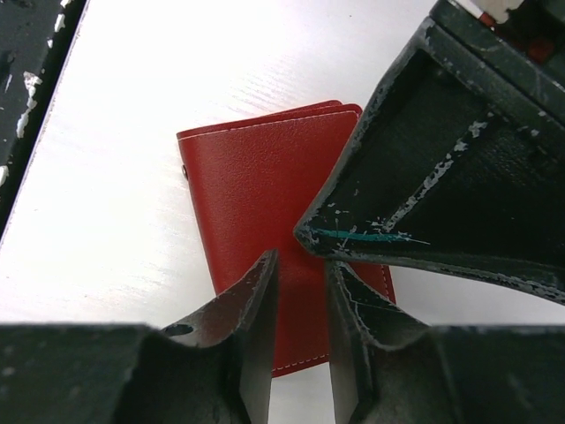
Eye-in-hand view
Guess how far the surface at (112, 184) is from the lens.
0.158m
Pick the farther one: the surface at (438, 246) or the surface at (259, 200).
the surface at (259, 200)
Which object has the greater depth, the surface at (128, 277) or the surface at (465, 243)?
the surface at (128, 277)
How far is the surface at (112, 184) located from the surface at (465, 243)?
0.132m
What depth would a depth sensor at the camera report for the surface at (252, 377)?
0.071m
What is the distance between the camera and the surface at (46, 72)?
0.150m
